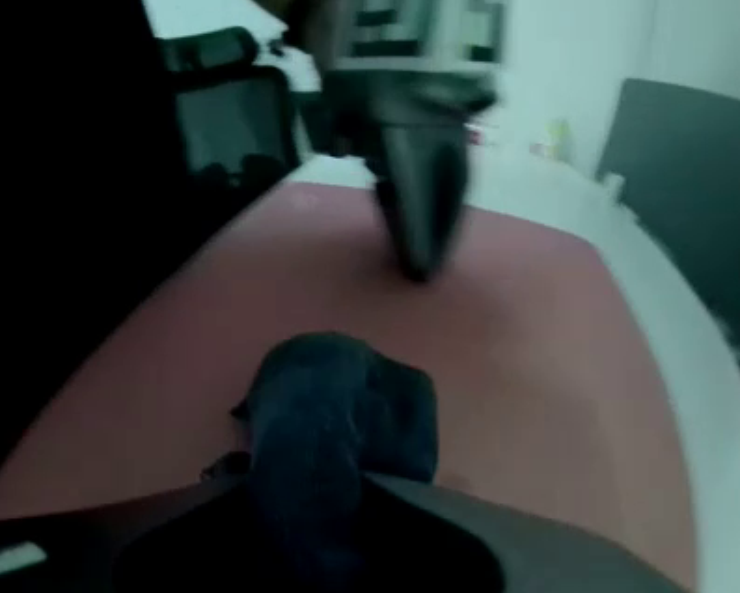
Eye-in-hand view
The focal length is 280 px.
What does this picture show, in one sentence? A bunched dark blue cloth lies on a pinkish mat on a white table, with a blurry dark gripper-like device above the mat and an office chair in the background.
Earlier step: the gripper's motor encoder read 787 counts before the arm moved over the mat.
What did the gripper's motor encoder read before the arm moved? 787 counts
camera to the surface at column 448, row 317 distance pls 187 millimetres
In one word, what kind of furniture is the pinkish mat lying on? Table
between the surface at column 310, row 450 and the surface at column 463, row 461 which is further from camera The surface at column 463, row 461
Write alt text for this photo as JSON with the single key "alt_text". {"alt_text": "Wrist-camera view of a crumpled dark blue cloth on a pinkish mat, with a blurred dark device reaching down behind it."}
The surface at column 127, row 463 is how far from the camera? 91 millimetres
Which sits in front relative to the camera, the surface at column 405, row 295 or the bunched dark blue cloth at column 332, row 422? The bunched dark blue cloth at column 332, row 422
